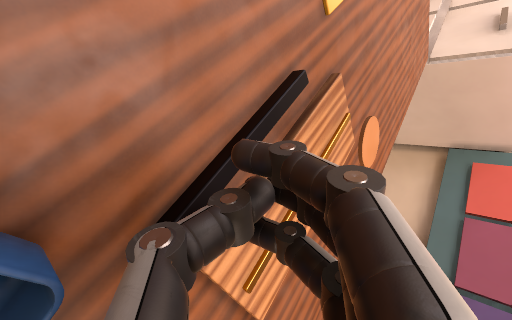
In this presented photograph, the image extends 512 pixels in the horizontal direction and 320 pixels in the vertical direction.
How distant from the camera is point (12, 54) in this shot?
0.340 ft

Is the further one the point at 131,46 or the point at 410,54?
the point at 410,54

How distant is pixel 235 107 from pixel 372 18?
0.356 meters

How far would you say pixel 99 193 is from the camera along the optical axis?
135mm

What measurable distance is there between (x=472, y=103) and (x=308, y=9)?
1.235m

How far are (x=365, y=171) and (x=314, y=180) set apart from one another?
0.053 ft

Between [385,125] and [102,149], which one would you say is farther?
[385,125]

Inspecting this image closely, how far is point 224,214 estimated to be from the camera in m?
0.102

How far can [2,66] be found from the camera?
102 mm

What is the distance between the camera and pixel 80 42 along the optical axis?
0.120 metres

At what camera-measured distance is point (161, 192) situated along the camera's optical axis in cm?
16.3

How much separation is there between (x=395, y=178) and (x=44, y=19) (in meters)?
1.477

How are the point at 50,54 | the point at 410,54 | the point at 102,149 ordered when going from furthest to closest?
the point at 410,54, the point at 102,149, the point at 50,54

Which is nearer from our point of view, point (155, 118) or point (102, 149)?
point (102, 149)

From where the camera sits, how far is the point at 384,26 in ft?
1.525

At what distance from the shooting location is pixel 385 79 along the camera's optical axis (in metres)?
0.513

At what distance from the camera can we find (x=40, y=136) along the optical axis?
0.373 ft

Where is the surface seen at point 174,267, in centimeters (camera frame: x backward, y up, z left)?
(-8.2, -3.6, 2.7)

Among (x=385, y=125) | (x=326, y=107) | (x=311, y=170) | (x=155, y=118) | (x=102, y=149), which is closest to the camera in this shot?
(x=311, y=170)

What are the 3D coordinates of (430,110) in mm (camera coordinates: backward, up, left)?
(-1218, 245, -864)

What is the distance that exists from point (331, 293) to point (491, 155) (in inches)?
59.78

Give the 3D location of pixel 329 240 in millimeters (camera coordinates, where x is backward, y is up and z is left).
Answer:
(-94, -31, -28)

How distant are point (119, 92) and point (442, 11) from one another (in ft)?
6.191
